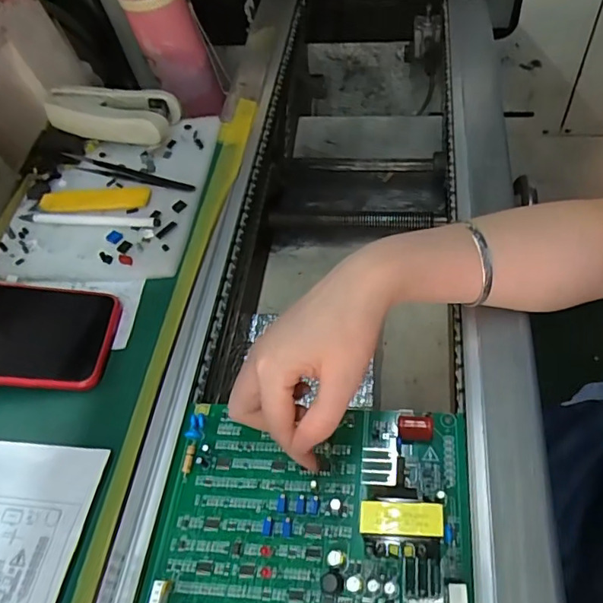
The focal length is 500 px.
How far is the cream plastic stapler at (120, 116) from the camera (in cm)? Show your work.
Edges: (44, 110), (181, 117)
Actual size ≈ 12.7 cm
Size in pixels = √((181 - 44)² + (117 - 110)²) = 137 px
Depth = focal length × actual size / size in pixels = 500 × 12.7 / 137 = 46.4 cm
